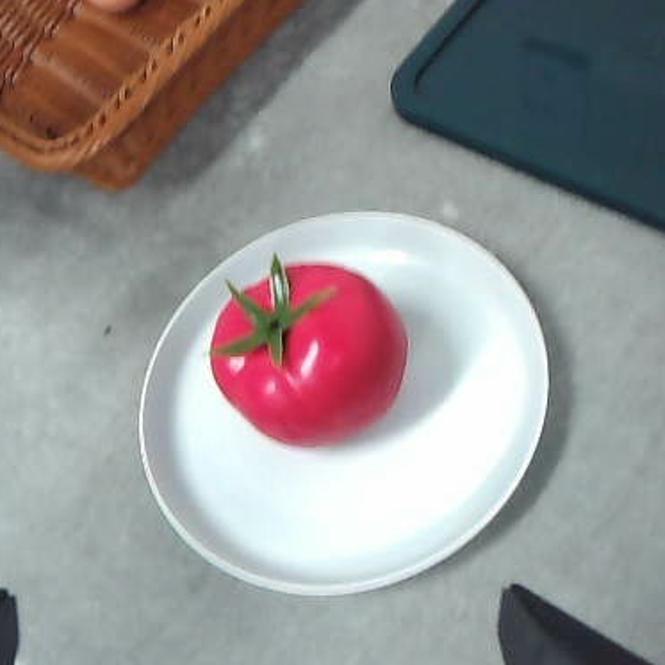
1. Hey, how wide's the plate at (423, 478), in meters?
0.184 meters
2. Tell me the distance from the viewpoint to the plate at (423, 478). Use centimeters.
34.5 centimeters
